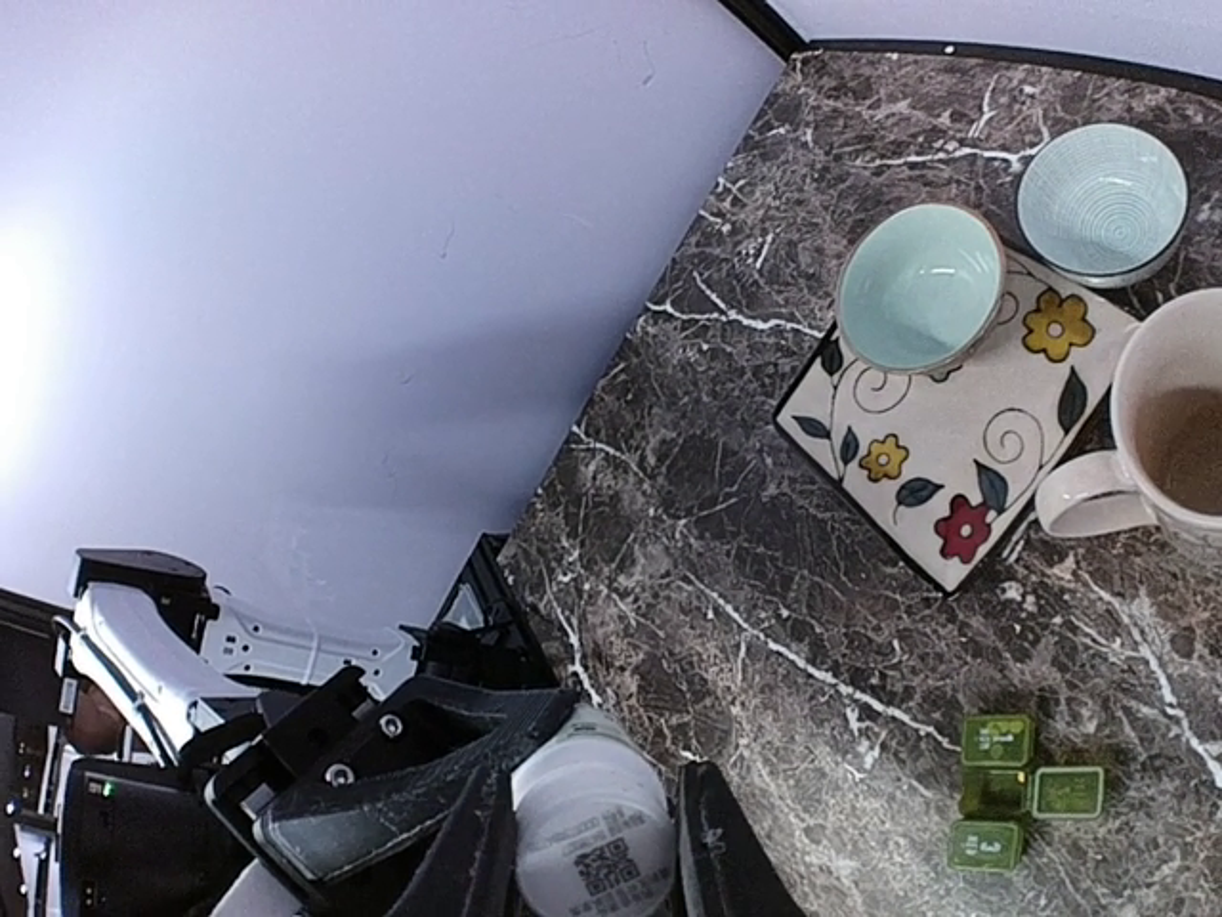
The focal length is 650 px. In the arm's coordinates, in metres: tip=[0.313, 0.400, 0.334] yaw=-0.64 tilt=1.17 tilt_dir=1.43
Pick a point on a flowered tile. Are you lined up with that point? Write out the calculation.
Flowered tile: at (940, 457)
Where the gripper would land if lowered vertically: (1032, 736)
Gap right in the image ≈ -0.025 m
Gap up in the image ≈ 0.181 m
Image right, in the arm's axes = (cos(yaw), sin(yaw)) = (cos(-0.64), sin(-0.64)) = (0.802, -0.597)
Image up, in the arm's axes = (-sin(yaw), cos(yaw)) = (0.597, 0.802)
Move = gap right × image right + gap up × image up = -0.025 × (0.802, -0.597) + 0.181 × (0.597, 0.802) = (0.088, 0.160) m
Target = tip + move = (0.313, 0.400) + (0.088, 0.160) = (0.401, 0.560) m
Distance to move = √(0.088² + 0.160²) = 0.183 m
Lined up (within 0.02 m)? 0.183 ≥ 0.02, so no
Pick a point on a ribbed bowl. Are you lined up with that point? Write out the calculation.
Ribbed bowl: at (1104, 190)
Where the gripper would land if lowered vertically: (1032, 736)
Gap right in the image ≈ 0.152 m
Gap up in the image ≈ 0.288 m
Image right, in the arm's axes = (cos(yaw), sin(yaw)) = (cos(-0.64), sin(-0.64)) = (0.802, -0.597)
Image up, in the arm's axes = (-sin(yaw), cos(yaw)) = (0.597, 0.802)
Move = gap right × image right + gap up × image up = 0.152 × (0.802, -0.597) + 0.288 × (0.597, 0.802) = (0.294, 0.140) m
Target = tip + move = (0.313, 0.400) + (0.294, 0.140) = (0.607, 0.540) m
Distance to move = √(0.294² + 0.140²) = 0.326 m
Lined up (within 0.02 m)? 0.326 ≥ 0.02, so no
